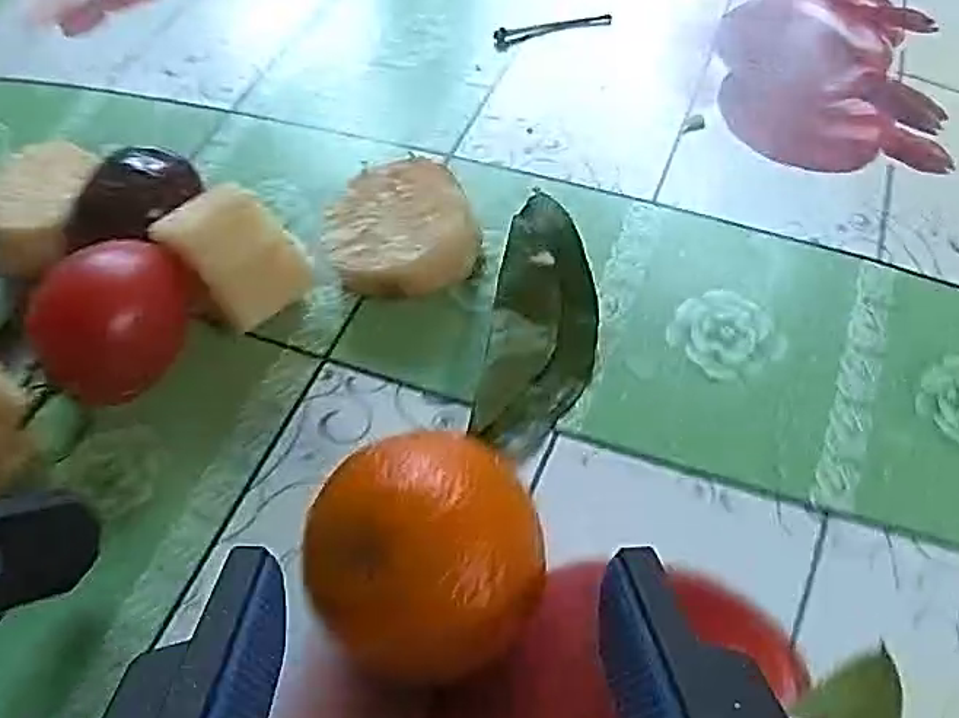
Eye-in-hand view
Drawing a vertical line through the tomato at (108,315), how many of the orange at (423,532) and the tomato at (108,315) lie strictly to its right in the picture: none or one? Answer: one
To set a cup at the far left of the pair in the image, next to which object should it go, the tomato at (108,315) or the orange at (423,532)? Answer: the tomato
